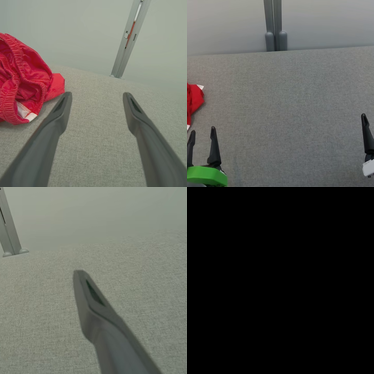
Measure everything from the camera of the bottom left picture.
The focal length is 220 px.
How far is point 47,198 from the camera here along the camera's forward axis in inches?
26.70

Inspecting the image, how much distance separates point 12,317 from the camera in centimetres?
28.6

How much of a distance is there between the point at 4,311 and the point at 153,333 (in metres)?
0.185

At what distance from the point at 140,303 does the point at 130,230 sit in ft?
1.736

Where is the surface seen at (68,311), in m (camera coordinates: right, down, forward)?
(-0.032, 0.040, 0.291)

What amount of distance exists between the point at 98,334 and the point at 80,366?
16.1cm

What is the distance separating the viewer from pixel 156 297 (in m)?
0.304

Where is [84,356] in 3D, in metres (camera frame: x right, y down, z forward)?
(-0.010, 0.079, 0.240)

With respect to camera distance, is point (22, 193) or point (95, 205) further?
point (95, 205)

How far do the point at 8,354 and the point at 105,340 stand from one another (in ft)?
0.654

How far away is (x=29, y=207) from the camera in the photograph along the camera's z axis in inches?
26.93

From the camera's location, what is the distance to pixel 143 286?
324 millimetres

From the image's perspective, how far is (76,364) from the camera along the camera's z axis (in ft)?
0.766

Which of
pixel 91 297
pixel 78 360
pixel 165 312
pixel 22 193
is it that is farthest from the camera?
pixel 22 193

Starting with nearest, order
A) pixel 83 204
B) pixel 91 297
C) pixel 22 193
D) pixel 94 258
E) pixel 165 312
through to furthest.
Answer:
pixel 91 297
pixel 165 312
pixel 94 258
pixel 22 193
pixel 83 204

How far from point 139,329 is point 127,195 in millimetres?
555

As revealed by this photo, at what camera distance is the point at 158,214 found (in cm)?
77.1

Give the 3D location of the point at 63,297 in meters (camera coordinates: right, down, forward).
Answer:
(-0.041, 0.025, 0.313)

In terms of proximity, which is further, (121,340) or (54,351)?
(54,351)

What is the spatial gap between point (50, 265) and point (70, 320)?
0.148 m

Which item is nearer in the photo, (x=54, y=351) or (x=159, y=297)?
(x=54, y=351)

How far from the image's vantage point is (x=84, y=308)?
94 millimetres

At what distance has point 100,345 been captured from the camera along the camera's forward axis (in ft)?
0.271
